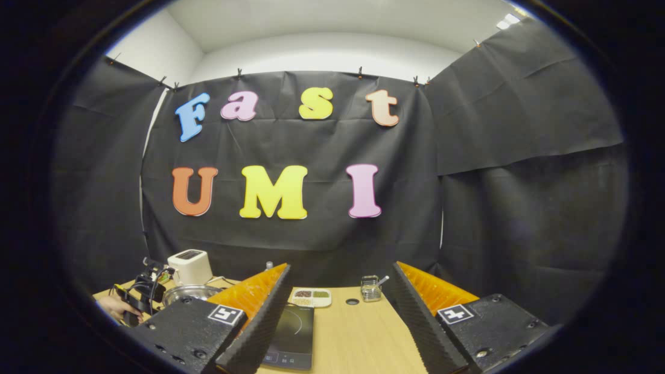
So how far away from us is pixel (394,320) in this picture? No need to be exact. Tell me briefly. Answer: It's about 49 cm away.
So how far away from us is pixel (365,71) in this picture? No need to be exact. Tell me briefly. Answer: It's about 117 cm away.
So how far away from us is pixel (427,177) in this picture? No need to be exact. Tell me briefly. Answer: It's about 99 cm away.
So how far away from us is pixel (187,224) in this picture? No need to be exact. Tell me briefly. Answer: It's about 87 cm away.
So how far away from us is pixel (478,295) in this picture? No need to be exact. Tell me briefly. Answer: It's about 54 cm away.
So how far away from us is pixel (426,98) in this picture? No need to be exact. Tell me briefly. Answer: It's about 107 cm away.
What's the distance from my viewpoint to pixel (213,187)? No need to be exact. Tell me briefly. Answer: Pixel (213,187) sits about 94 cm away.
distance pixel (365,71) and pixel (478,295)
No need to be exact. Tell me briefly. Answer: About 168 cm apart.
